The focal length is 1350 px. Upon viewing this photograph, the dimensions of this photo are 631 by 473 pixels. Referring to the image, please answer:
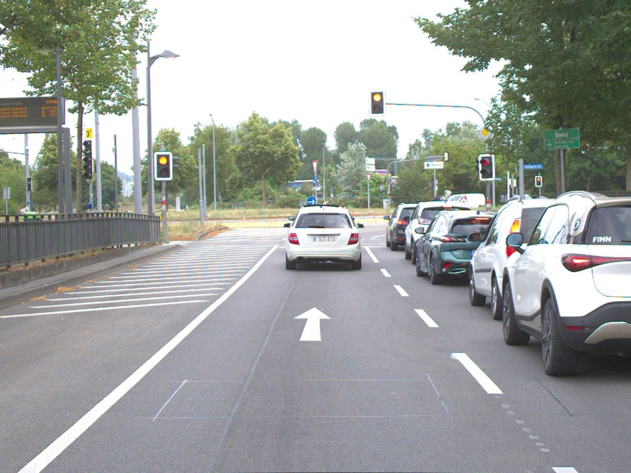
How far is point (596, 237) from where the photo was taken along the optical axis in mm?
11445

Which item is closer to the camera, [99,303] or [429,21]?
[99,303]

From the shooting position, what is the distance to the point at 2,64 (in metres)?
22.7

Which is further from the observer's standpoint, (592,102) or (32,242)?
(592,102)

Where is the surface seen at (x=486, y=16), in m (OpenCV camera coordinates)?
(4.15, -5.30, 32.72)

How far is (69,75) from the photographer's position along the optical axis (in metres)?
31.2

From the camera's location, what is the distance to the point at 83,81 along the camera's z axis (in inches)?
1273

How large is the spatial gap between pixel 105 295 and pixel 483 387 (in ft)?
40.0

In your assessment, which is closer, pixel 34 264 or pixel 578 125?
pixel 34 264

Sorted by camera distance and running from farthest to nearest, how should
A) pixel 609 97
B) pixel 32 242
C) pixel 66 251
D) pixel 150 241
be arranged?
pixel 150 241 → pixel 609 97 → pixel 66 251 → pixel 32 242

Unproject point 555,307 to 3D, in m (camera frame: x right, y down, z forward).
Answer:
(2.15, 0.63, 12.04)

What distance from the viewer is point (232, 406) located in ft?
33.0

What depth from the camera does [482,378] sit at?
38.5 ft

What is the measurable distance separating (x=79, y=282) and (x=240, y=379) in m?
13.3

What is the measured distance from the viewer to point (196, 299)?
70.6 ft

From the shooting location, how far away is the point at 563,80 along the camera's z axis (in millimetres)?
30070

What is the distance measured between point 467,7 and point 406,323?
17041 millimetres

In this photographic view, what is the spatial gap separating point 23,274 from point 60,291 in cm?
73

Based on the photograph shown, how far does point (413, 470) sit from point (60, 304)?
1325 cm

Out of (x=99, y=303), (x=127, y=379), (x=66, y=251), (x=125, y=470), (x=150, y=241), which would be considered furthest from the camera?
(x=150, y=241)

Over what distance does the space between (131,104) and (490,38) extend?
8.98m

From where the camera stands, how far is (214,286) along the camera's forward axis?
24480 mm

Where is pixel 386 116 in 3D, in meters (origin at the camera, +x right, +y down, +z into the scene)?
(2.66, -4.45, 50.35)
